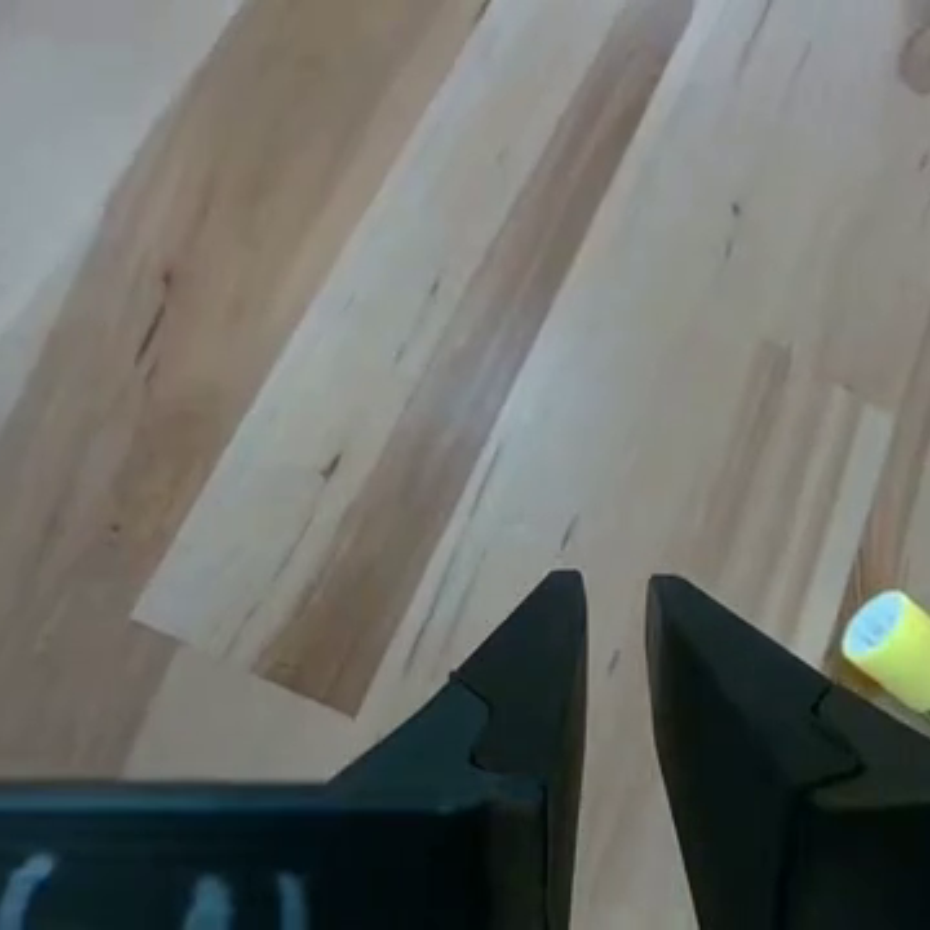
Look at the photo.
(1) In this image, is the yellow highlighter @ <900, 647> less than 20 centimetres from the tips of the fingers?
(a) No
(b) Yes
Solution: (b) Yes
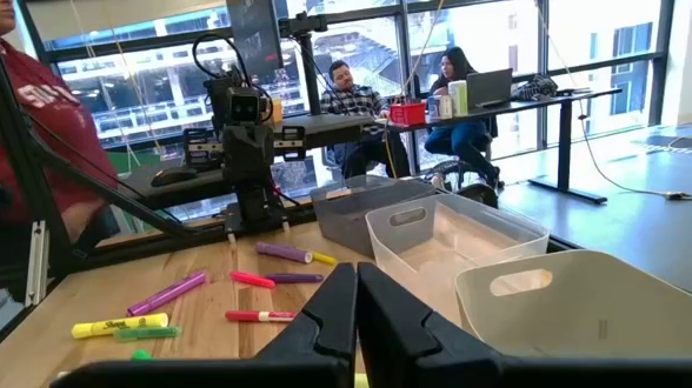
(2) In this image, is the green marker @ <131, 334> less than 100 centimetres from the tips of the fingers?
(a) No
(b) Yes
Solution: (b) Yes
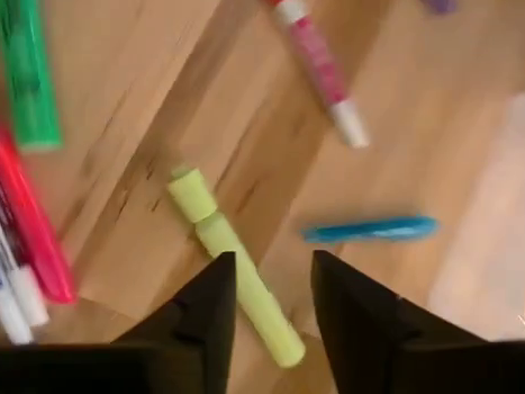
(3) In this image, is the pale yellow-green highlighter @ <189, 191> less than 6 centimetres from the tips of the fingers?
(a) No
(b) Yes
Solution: (a) No
